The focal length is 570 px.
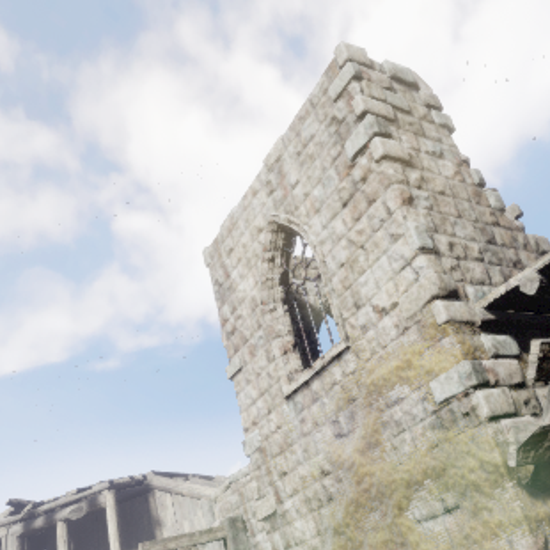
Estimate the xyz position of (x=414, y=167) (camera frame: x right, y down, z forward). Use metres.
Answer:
(2.21, -1.64, 8.87)

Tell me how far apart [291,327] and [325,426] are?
2.31 meters

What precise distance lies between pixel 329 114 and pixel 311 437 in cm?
549

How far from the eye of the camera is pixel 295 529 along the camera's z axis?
384 inches

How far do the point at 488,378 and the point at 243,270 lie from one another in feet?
21.1

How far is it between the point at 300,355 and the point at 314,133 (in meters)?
4.00

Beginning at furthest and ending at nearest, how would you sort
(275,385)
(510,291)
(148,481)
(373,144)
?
(148,481), (275,385), (373,144), (510,291)

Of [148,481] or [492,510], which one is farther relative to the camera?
[148,481]

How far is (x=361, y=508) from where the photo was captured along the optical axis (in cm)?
824

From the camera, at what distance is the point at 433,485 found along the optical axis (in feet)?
23.0

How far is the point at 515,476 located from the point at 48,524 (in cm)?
2061

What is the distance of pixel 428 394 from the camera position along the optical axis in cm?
728

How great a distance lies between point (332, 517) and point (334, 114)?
262 inches

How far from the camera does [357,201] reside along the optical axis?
9.05 meters

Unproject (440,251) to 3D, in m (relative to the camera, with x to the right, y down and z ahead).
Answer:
(2.40, -0.33, 7.97)

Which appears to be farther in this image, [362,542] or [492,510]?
[362,542]

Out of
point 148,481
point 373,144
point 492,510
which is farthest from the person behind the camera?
point 148,481

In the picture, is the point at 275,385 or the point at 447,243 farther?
the point at 275,385

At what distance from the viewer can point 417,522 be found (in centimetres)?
721

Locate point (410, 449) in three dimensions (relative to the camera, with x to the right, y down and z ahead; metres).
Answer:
(1.89, 2.43, 7.47)

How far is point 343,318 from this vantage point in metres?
9.08

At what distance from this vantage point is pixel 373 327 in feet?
27.6

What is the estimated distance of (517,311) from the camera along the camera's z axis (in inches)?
311
